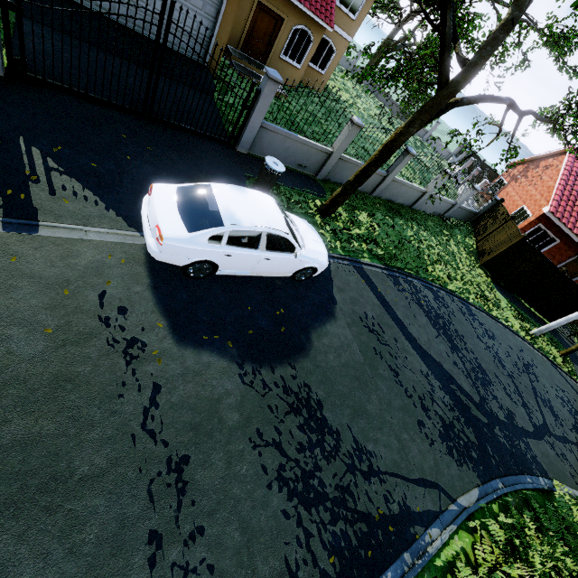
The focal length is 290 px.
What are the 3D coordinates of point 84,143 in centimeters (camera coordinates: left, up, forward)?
(448, 319, 632)

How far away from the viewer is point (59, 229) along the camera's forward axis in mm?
5062

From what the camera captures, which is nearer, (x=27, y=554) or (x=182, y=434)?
(x=27, y=554)

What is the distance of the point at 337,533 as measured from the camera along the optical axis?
15.1 ft

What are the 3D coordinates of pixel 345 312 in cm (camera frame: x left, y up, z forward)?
(-155, -66, 794)

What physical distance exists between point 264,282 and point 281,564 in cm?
498

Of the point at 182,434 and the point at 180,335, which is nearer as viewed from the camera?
the point at 182,434

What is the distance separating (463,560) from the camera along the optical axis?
554 cm

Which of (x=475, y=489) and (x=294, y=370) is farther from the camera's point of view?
(x=475, y=489)

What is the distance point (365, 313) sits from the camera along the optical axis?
8.40m

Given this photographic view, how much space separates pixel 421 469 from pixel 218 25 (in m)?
14.7

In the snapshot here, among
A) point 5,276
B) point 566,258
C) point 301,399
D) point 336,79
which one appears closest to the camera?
point 5,276

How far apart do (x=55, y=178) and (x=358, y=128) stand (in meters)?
9.42

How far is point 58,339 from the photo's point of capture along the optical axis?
4.12 metres

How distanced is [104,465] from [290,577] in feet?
9.63

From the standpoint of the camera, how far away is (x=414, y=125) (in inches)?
315

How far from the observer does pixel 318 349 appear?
6.64m

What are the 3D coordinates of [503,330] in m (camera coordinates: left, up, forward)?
(-10.02, -1.92, 13.50)

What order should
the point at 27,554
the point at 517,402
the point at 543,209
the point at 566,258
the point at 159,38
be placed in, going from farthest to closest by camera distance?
the point at 566,258 → the point at 543,209 → the point at 517,402 → the point at 159,38 → the point at 27,554

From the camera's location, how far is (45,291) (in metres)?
4.38

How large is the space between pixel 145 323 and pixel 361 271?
22.8ft

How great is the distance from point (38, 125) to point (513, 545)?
1358 cm

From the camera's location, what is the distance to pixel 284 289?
720cm
